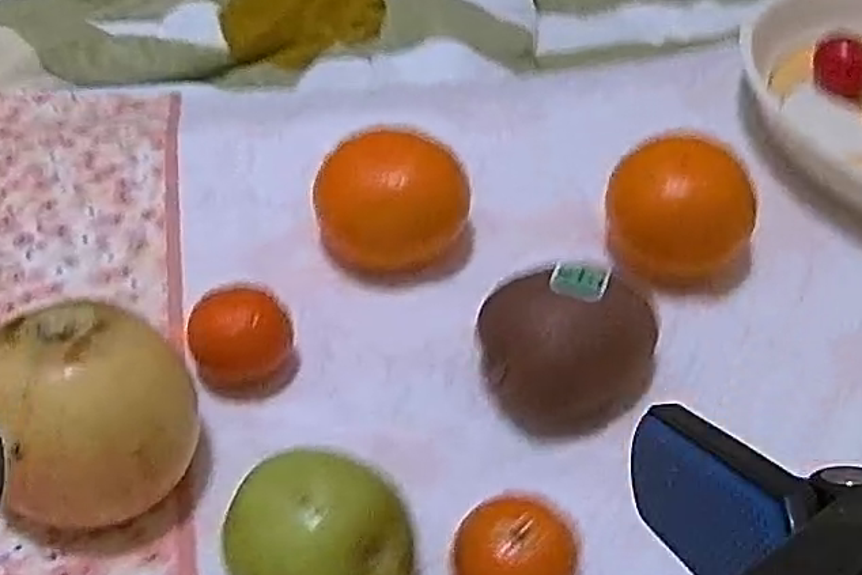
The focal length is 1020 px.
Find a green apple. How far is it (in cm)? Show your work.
Position in the image: (318, 538)
Edges: (222, 542), (412, 542)
Apparent size = 412 − 222 = 190 px
Physical size ≈ 5.1 cm
Distance = focal length × physical size / apparent size = 1020 × 5.1 / 190 = 27.4 cm
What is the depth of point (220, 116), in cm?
48.1
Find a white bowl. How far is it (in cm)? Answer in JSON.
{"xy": [794, 18], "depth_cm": 48.2}
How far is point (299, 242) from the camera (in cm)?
40.3
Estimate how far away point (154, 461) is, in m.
0.287
